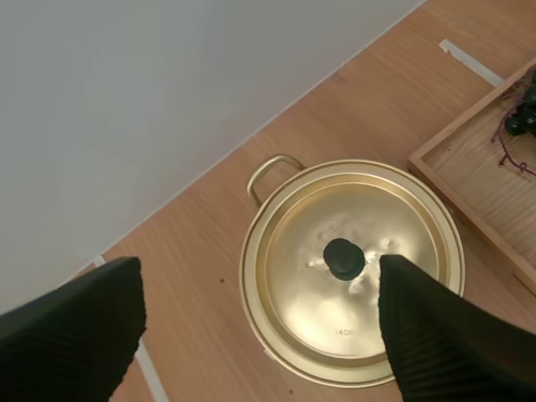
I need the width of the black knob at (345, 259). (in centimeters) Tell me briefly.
Roughly 3.2 cm.
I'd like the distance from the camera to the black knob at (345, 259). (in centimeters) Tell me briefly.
29.0 cm, roughly.
